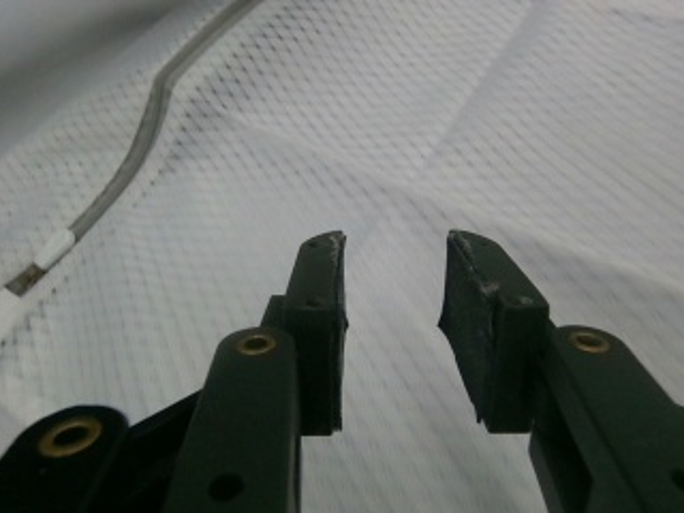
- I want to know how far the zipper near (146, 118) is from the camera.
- 9.8 inches
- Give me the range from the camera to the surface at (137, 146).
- 9.5 inches
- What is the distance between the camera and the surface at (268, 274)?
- 7.2 inches
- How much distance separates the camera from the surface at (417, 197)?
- 7.1 inches
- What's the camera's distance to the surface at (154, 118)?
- 9.8 inches
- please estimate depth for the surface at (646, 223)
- 6.0 inches
